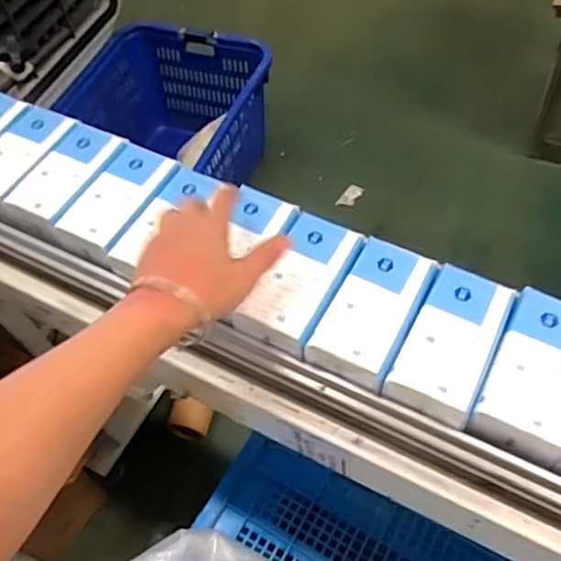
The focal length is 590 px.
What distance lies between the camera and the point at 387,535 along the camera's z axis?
80.8 centimetres

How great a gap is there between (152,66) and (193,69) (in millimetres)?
129

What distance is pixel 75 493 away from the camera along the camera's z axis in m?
1.29

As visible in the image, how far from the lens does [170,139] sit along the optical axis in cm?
201.7

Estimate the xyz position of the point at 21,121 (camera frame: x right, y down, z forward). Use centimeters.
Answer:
(-27.6, -16.9, 63.3)

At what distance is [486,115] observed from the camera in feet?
7.07

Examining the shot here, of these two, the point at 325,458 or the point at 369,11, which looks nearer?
the point at 325,458

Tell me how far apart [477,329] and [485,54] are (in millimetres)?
2093

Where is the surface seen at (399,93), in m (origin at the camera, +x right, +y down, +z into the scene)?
(0.458, -0.723, 2.291)

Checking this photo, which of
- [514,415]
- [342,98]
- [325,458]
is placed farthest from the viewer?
[342,98]

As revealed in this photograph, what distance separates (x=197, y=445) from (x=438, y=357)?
1.04m

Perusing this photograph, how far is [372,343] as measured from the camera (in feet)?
1.50

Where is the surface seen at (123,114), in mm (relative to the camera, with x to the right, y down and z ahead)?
(-504, -533, 1905)

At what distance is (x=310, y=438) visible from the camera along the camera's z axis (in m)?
0.54

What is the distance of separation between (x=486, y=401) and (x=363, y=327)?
0.343ft

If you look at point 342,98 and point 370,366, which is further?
point 342,98

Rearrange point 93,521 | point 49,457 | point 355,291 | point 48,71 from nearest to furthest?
point 49,457, point 355,291, point 93,521, point 48,71

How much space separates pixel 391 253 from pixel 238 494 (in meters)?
0.49

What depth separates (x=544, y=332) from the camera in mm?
459

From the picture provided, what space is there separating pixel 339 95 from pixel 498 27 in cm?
64.8

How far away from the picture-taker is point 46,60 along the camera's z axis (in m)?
1.52

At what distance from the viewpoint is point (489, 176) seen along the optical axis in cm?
199.0

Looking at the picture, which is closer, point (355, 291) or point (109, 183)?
point (355, 291)
